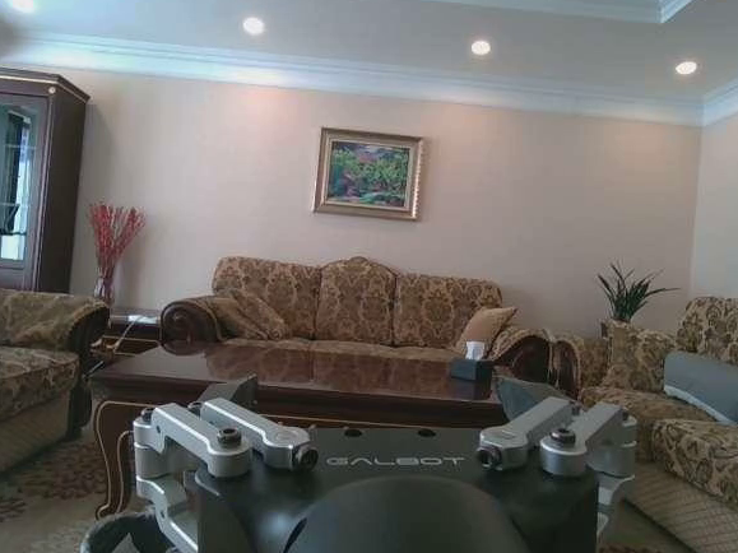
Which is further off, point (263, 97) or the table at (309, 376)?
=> point (263, 97)
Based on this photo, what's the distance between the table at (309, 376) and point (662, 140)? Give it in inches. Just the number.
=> 139.5
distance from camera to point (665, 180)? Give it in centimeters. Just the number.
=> 390.9
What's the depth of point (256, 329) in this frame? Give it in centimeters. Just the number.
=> 294.2
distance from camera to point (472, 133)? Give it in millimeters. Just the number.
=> 3822
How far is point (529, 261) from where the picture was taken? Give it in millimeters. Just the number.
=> 3840
